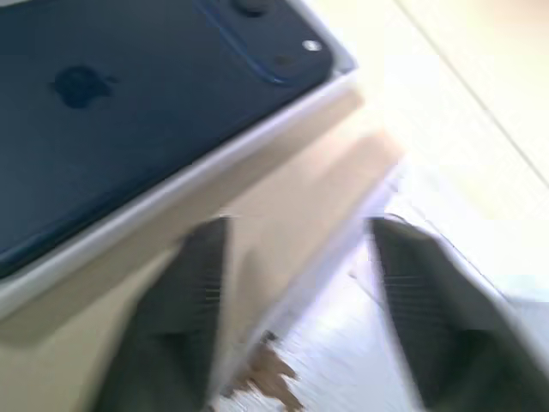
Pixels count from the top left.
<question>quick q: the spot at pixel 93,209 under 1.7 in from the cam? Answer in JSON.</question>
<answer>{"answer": false}</answer>
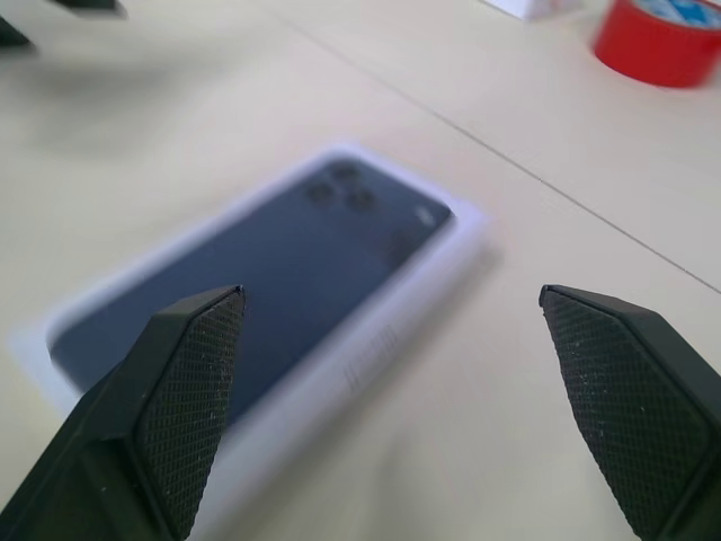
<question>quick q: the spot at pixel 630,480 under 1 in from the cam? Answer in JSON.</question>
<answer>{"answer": false}</answer>
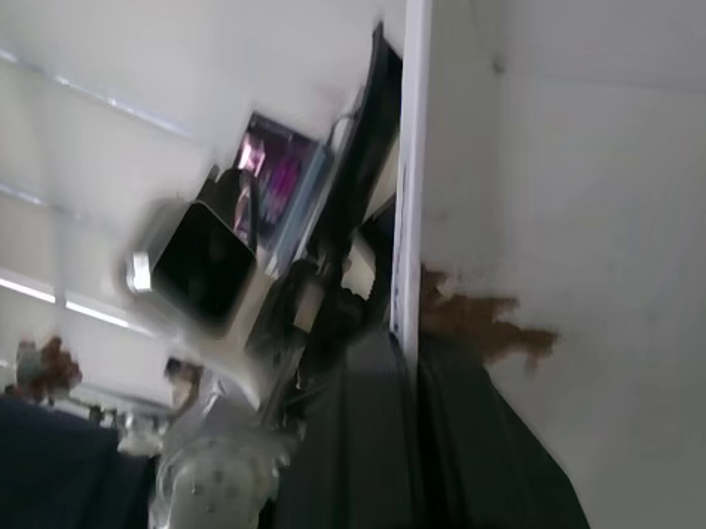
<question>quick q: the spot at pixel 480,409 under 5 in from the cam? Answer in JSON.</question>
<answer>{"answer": true}</answer>
